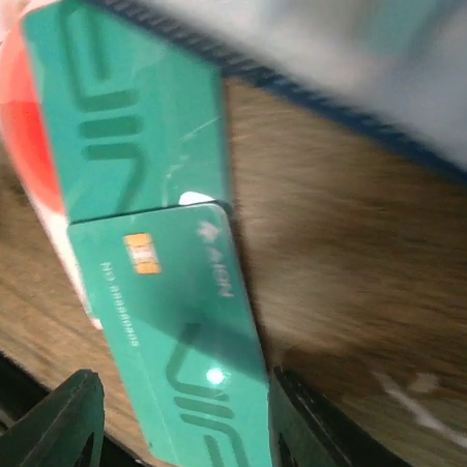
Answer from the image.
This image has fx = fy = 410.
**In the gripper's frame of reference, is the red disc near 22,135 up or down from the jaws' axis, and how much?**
0.05 metres up

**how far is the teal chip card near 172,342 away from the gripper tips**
0.02 metres

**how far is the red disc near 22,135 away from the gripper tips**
0.09 metres

